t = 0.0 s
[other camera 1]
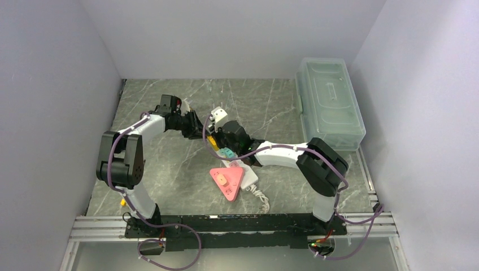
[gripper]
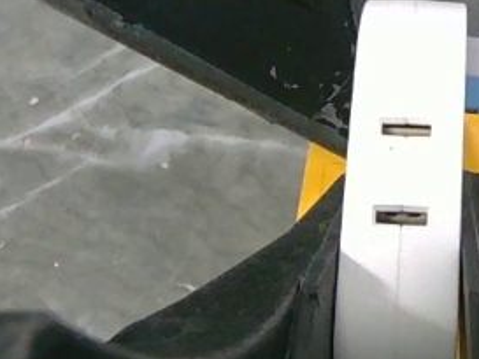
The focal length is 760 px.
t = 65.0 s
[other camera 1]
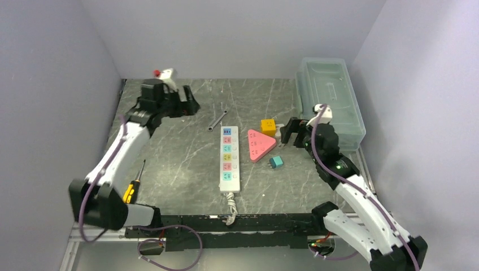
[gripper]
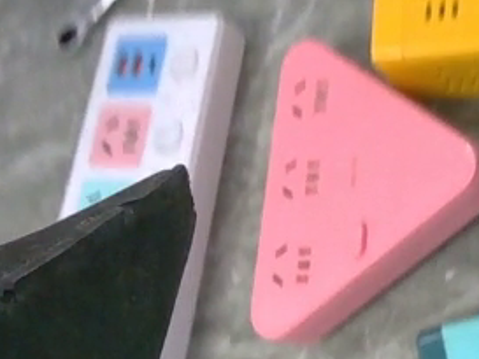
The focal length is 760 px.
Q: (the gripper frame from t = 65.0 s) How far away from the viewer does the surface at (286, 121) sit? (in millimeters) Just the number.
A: 392
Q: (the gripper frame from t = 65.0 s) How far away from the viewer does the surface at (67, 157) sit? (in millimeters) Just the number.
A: 500
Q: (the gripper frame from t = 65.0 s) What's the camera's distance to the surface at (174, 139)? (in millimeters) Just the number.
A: 424
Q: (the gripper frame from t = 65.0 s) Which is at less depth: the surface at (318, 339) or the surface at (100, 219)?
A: surface at (100, 219)
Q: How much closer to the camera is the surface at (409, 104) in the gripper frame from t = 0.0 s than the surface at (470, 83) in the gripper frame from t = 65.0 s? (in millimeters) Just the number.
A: 244
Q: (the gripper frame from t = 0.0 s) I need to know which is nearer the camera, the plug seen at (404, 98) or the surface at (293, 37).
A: plug seen at (404, 98)
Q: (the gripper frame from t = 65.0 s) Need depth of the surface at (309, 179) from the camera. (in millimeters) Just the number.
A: 373
